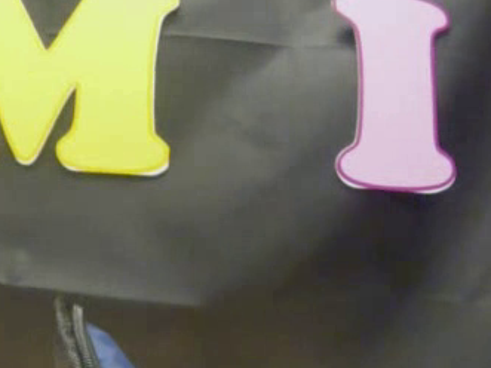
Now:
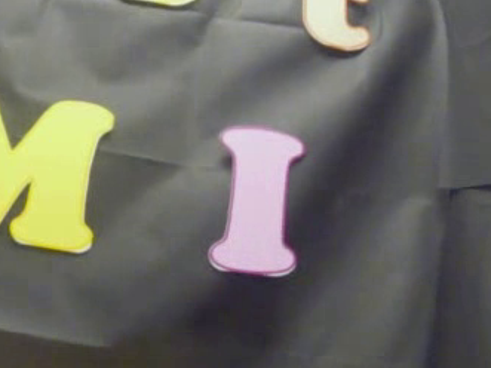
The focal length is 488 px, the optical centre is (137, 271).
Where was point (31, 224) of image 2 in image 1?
[85, 143]
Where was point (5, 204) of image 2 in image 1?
[46, 120]
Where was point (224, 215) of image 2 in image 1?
[352, 111]
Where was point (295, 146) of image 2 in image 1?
[436, 15]
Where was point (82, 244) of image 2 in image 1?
[156, 162]
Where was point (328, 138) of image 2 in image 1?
[472, 9]
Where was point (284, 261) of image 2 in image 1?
[439, 172]
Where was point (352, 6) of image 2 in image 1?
out of view
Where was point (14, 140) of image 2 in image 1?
[47, 37]
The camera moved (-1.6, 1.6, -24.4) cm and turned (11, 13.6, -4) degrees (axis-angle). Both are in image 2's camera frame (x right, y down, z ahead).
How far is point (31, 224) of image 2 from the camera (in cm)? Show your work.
Same point in image 1: (85, 143)
Lens distortion: too large to triangulate
Estimated depth ~ 86.4 cm
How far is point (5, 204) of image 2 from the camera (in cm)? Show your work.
Same point in image 1: (46, 120)
Lens distortion: too large to triangulate
Estimated depth ~ 86.4 cm
